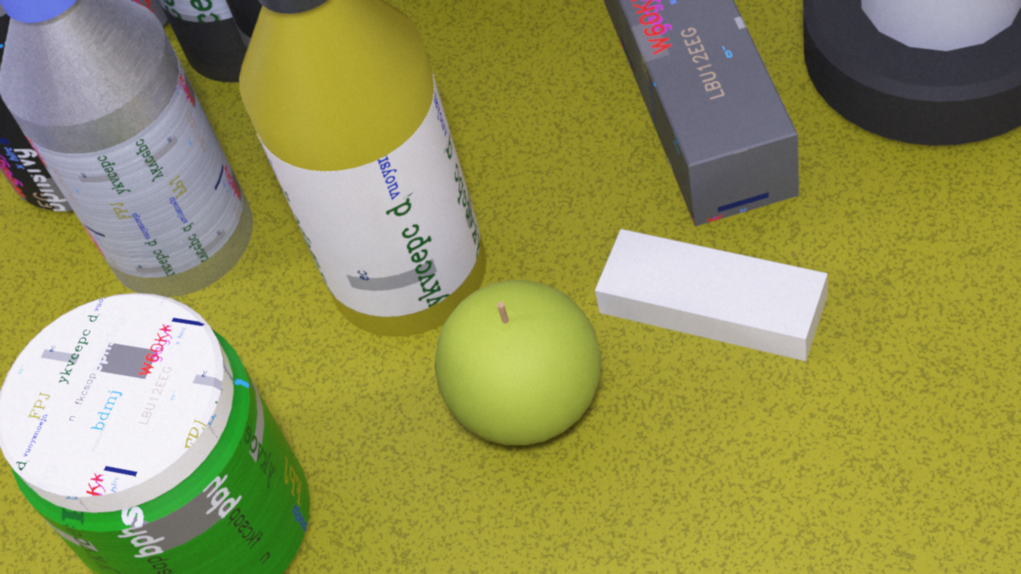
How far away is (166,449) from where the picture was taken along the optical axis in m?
0.49

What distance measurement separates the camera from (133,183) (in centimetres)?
59.8

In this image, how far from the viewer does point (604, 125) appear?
67.3 centimetres

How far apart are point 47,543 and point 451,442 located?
160 mm

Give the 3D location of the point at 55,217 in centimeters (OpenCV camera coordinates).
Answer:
(-20.1, -3.1, 69.4)

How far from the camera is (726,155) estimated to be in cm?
60.3

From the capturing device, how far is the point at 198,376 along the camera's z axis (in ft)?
1.66

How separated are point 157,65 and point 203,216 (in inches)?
3.01

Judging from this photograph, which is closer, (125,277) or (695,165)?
(695,165)

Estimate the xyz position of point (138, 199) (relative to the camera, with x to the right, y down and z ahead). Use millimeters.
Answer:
(-143, -34, 605)

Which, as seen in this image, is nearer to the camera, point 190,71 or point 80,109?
point 80,109

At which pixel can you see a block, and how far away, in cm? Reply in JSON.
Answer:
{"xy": [712, 293], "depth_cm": 59.6}

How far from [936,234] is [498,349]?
0.19m

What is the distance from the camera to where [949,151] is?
2.085 feet

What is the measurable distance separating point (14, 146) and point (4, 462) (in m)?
0.13

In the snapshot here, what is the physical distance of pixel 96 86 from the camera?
1.848ft

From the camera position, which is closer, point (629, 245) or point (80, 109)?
point (80, 109)

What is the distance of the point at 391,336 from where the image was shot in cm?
62.8
